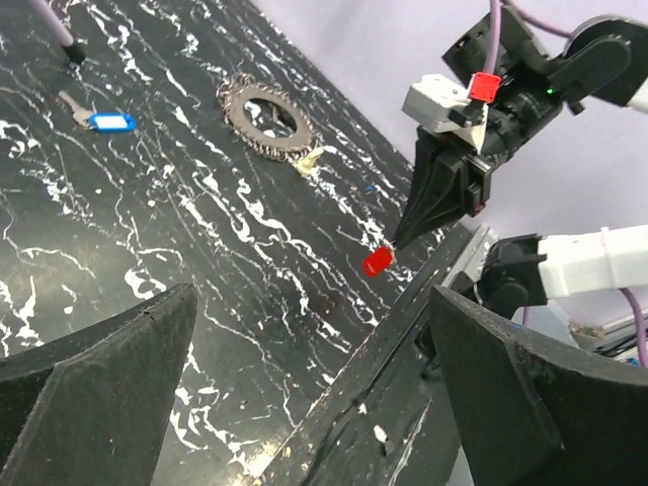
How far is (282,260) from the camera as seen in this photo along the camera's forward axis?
0.453 m

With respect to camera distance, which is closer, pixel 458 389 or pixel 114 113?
pixel 458 389

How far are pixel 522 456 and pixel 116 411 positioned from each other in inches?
3.56

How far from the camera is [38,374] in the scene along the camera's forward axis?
66 mm

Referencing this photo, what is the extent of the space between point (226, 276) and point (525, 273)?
1.087 ft

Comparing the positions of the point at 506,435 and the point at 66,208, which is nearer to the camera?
the point at 506,435

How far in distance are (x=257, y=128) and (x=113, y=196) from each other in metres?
0.249

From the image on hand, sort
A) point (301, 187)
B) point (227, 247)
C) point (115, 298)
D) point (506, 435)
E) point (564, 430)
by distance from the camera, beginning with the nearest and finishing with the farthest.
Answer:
point (564, 430) < point (506, 435) < point (115, 298) < point (227, 247) < point (301, 187)

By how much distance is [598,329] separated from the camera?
28.40 inches

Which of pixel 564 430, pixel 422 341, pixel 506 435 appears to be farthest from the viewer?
pixel 422 341

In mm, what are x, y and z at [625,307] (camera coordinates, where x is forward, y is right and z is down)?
(690, 544, 107)

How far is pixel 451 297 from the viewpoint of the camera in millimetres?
128

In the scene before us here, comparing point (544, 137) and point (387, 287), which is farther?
point (544, 137)

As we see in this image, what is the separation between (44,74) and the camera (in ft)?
1.387

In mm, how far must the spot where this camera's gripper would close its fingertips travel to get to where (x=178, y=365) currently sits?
52

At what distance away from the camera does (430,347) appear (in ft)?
1.622

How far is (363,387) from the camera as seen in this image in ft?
1.374

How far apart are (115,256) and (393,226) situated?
15.66 inches

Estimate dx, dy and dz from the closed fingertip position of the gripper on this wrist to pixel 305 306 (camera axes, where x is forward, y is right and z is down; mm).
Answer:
(284, -10, 47)

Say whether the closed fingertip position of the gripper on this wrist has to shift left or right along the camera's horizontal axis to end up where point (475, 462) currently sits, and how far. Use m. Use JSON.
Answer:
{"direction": "right", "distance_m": 0.045}

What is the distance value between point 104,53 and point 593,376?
59.1 centimetres

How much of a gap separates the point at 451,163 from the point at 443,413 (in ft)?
0.931

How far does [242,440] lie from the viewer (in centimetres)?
32.0

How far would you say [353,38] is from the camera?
0.758 m

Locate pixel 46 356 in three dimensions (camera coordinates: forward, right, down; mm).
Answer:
(79, -54, 22)

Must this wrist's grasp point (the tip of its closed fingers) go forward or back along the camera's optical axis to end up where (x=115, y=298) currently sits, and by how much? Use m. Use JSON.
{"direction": "forward", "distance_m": 0.181}

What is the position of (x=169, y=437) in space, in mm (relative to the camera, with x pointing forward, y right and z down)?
(294, -110, 143)
